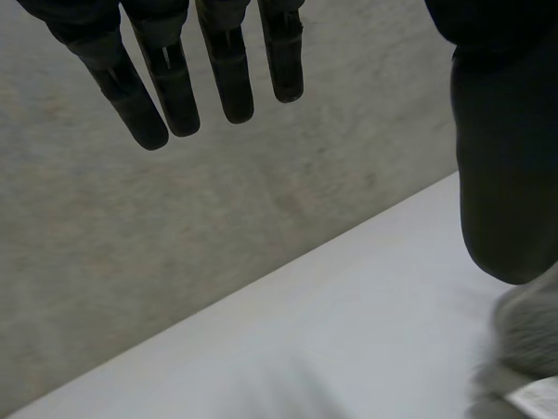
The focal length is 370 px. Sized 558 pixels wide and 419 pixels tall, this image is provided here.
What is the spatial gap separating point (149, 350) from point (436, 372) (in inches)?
18.32

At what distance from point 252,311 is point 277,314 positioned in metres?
0.06

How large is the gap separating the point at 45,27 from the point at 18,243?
333 mm

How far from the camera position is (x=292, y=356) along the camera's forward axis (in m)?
0.40

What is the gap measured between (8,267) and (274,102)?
0.51 meters

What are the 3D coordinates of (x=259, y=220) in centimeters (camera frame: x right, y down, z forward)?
(-3.6, 2.1, 67.8)

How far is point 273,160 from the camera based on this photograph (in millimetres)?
678

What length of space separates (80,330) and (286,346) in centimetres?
38.9

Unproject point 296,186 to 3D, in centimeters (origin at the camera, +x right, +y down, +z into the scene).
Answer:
(3.4, -4.4, 69.4)

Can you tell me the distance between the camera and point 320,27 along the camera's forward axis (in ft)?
2.25

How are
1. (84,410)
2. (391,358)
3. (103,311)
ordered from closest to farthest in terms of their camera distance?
(391,358) → (84,410) → (103,311)

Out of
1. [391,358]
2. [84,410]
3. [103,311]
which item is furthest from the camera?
[103,311]

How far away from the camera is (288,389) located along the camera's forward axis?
34.9 cm

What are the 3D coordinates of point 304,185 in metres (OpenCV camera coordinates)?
(0.048, -0.046, 0.698)

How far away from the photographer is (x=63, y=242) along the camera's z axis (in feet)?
1.93

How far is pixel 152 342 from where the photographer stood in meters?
0.61

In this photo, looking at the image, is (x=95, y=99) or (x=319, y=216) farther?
(x=319, y=216)

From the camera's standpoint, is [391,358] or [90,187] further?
[90,187]

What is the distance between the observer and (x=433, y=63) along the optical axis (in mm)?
757

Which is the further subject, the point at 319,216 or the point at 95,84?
the point at 319,216

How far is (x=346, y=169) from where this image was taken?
2.361 ft

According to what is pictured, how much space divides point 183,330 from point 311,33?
58.0cm

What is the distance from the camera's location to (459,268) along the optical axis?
412 mm
